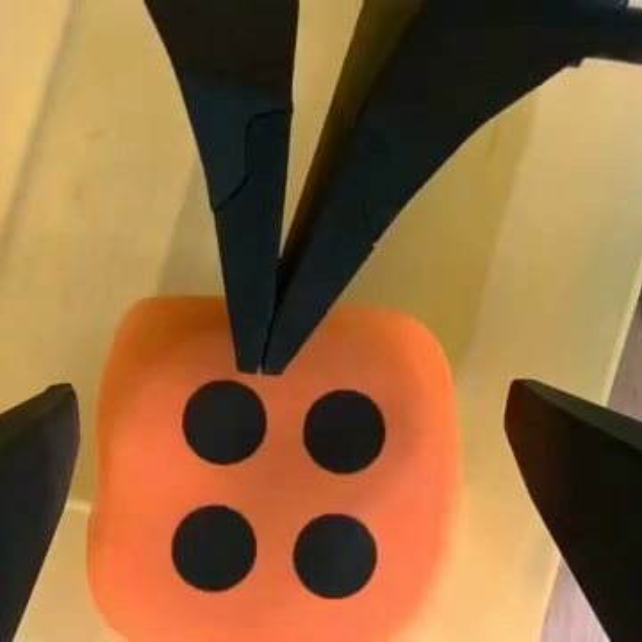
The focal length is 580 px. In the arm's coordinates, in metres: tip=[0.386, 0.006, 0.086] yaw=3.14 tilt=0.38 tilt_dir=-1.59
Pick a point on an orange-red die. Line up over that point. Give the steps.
Orange-red die: pixel (275, 466)
Where the gripper would land: (298, 410)
Offset right in the picture ≈ -0.005 m
Offset up in the picture ≈ -0.012 m
Picture right, in the arm's axes = (cos(yaw), sin(yaw)) = (cos(3.14), sin(3.14)) = (-1.000, 0.002)
Picture up, in the arm's axes = (-sin(yaw), cos(yaw)) = (-0.002, -1.000)
Move = offset right · picture right + offset up · picture up = -0.005 · (-1.000, 0.002) + (-0.012) · (-0.002, -1.000) = (0.005, 0.012) m
Goal = tip + move = (0.386, 0.006) + (0.005, 0.012) = (0.391, 0.018) m
Length of the move = √(0.005² + 0.012²) = 0.013 m
Lined up already (within 0.02 m)? 0.013 < 0.02, so yes
